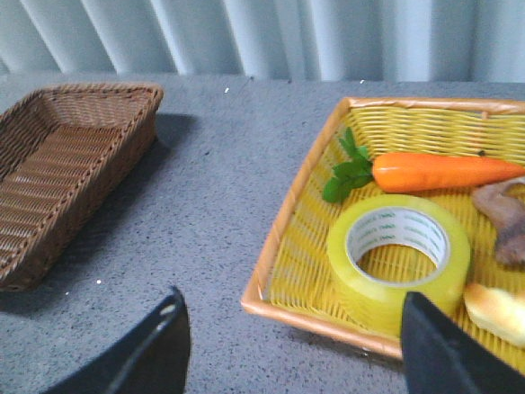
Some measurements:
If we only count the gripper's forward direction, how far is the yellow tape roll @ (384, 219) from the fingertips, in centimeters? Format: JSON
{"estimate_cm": 25.9}
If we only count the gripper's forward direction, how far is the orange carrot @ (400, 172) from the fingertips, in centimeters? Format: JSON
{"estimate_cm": 32.0}
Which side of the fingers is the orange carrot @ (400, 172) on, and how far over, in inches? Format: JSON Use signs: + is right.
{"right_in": 4.4}
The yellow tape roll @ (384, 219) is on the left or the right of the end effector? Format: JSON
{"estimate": "right"}
